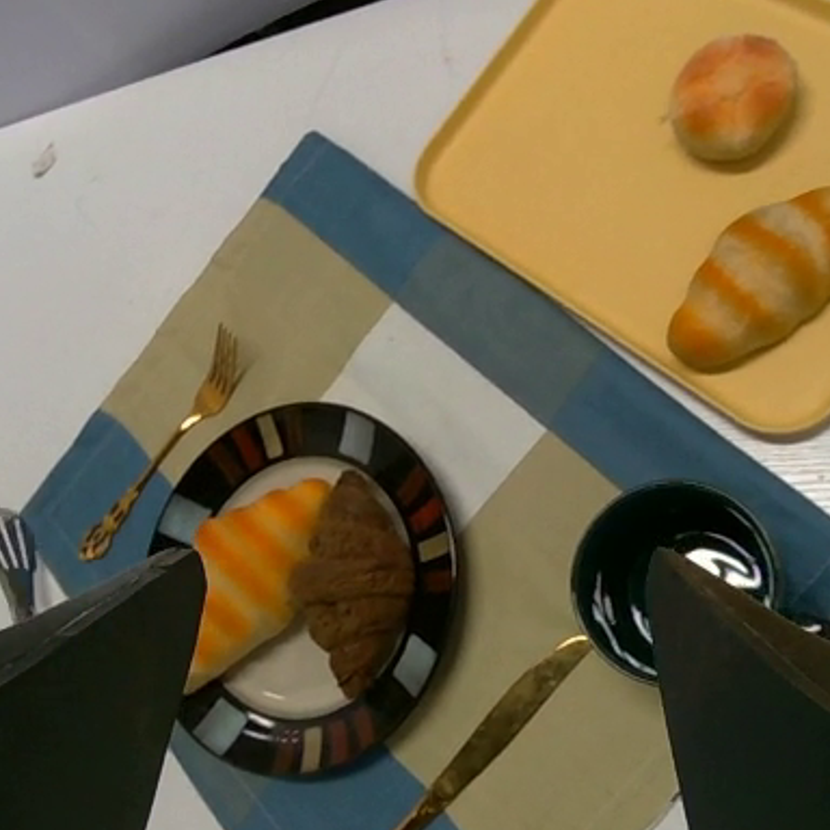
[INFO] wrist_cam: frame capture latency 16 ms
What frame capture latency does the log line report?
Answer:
16 ms
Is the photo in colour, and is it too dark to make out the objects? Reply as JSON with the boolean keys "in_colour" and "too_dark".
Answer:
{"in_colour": true, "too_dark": false}
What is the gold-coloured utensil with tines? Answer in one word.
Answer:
Fork
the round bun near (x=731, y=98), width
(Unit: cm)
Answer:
around 6.5 cm
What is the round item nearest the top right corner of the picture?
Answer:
A bread bun
